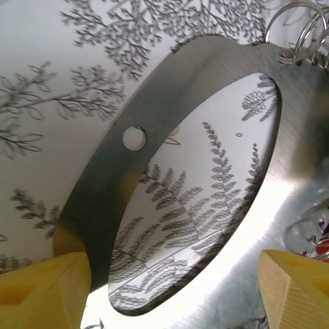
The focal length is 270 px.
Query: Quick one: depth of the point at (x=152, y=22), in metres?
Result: 0.094 metres.
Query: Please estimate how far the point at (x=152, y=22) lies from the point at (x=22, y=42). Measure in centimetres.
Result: 4.3 centimetres.
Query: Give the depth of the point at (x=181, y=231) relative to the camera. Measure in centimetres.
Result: 11.1 centimetres.
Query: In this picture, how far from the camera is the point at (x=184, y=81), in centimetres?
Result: 10.2 centimetres.
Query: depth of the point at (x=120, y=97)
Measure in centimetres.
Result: 9.3 centimetres.
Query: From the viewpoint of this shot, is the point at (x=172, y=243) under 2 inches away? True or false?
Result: False.
